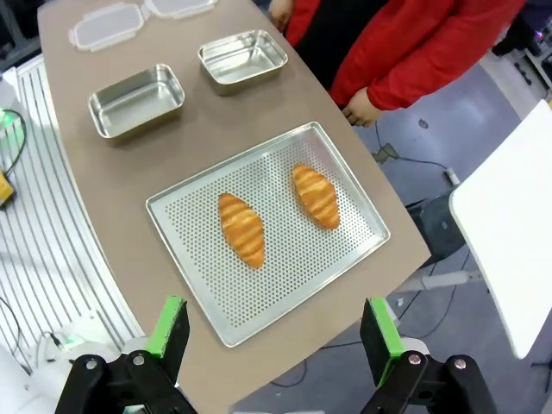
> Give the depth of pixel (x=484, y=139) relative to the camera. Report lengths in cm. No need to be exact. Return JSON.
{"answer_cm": 216}
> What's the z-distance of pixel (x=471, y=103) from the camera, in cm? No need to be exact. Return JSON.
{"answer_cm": 224}
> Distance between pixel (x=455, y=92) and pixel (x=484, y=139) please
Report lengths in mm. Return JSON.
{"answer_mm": 463}
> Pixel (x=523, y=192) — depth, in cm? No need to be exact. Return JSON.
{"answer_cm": 84}
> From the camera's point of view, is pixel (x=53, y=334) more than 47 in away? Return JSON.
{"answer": false}
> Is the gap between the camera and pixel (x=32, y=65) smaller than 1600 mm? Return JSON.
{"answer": true}
